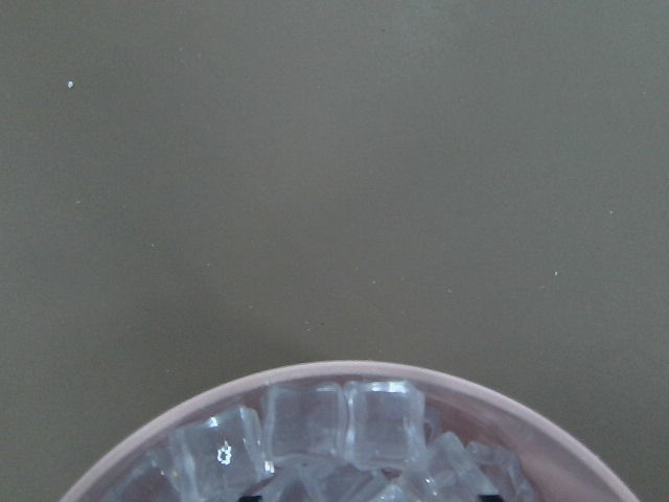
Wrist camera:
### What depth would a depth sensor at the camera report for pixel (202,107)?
About 24.4 cm

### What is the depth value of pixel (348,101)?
About 24.6 cm

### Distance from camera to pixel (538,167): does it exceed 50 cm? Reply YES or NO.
NO

